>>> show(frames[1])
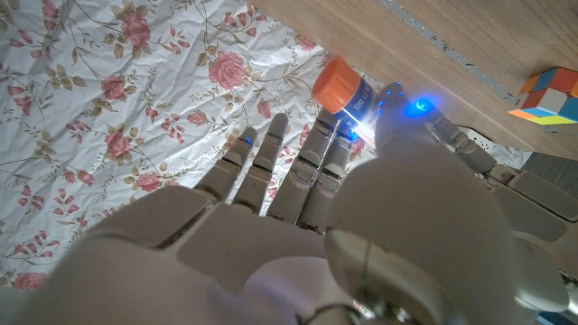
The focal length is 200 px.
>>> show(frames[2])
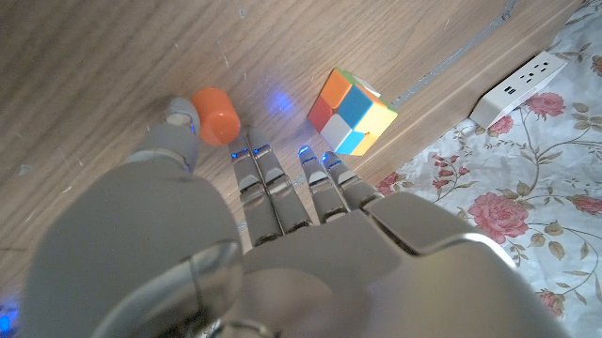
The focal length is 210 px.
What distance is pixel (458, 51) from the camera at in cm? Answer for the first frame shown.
30.2 centimetres

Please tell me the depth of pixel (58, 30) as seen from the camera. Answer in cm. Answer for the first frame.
39.8 centimetres

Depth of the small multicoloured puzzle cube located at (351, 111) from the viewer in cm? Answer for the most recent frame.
16.8 centimetres

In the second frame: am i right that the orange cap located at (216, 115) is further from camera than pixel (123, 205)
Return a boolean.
true

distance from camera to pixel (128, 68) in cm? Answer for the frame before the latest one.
43.7 centimetres

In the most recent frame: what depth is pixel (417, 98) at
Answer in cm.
29.2 centimetres

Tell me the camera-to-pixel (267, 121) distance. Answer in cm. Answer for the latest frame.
18.4 centimetres

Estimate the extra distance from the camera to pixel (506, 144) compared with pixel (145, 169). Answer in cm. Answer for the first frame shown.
12.9 centimetres

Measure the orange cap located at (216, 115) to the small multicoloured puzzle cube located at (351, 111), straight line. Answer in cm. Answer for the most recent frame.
10.1 centimetres

